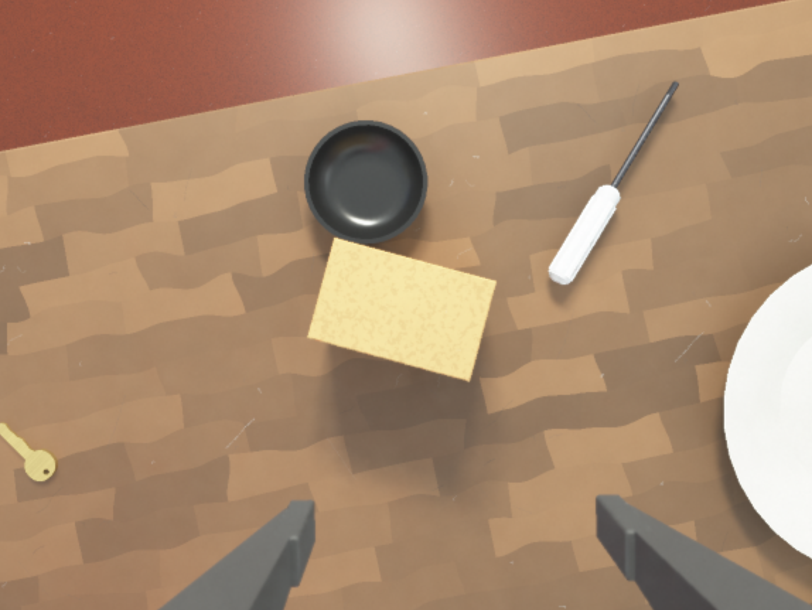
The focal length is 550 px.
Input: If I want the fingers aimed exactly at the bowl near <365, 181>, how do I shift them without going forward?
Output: left 1.6 inches, then up 4.8 inches
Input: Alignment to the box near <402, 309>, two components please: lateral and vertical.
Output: left 0.6 inches, then up 1.6 inches
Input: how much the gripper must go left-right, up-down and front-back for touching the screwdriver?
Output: right 4.3 inches, then up 3.9 inches, then forward 8.4 inches
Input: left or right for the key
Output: left
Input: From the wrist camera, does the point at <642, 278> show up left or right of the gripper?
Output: right
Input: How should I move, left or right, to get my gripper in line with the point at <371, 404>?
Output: left
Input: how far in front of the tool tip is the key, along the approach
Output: 8.9 inches
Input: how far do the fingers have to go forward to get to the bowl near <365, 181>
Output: 8.9 inches
